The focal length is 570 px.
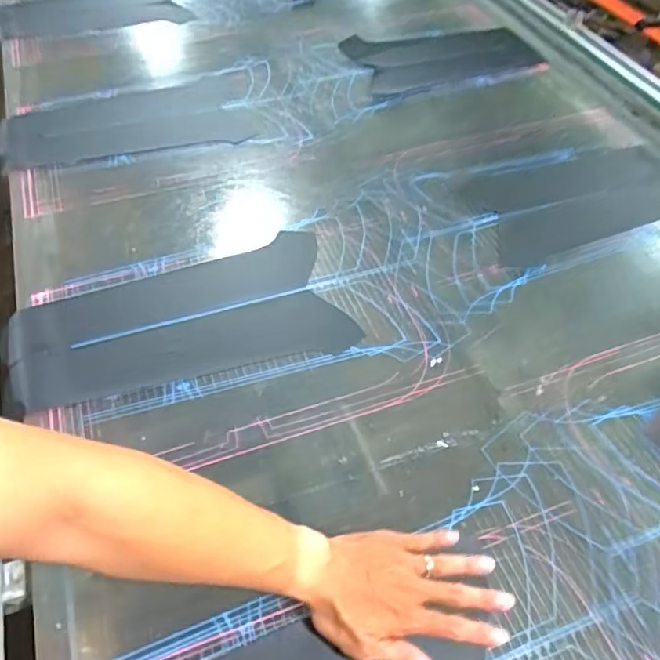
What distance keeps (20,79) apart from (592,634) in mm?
1482

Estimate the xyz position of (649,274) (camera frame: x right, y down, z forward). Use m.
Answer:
(0.472, -0.082, 0.843)

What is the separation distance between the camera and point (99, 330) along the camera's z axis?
2.518 feet

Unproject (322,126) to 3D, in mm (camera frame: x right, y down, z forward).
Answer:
(-14, -390, 1095)

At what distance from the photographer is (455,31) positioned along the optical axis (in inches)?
51.28

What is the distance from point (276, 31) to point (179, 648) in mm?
1292

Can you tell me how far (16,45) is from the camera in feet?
4.28

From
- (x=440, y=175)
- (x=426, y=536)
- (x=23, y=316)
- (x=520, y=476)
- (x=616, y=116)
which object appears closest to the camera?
(x=426, y=536)

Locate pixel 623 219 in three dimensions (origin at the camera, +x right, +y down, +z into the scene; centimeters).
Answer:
(46.2, -17.5, 89.9)

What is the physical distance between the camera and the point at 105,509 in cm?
37.0

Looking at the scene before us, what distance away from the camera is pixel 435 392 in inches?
27.97

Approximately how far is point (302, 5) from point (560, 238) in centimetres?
95.7

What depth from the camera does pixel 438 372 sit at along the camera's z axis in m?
0.73

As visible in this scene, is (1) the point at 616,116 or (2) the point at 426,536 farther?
(1) the point at 616,116

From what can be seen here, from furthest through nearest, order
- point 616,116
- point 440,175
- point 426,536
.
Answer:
point 616,116 → point 440,175 → point 426,536

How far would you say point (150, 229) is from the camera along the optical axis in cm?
90.4

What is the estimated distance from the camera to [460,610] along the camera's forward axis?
21.22 inches

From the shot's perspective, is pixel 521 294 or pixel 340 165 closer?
pixel 521 294

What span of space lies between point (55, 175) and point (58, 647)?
77.6cm

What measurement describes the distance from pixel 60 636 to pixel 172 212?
0.62 meters

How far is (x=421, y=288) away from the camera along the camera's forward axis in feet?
2.69

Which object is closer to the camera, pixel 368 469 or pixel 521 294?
pixel 368 469

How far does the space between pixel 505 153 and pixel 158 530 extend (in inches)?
34.31
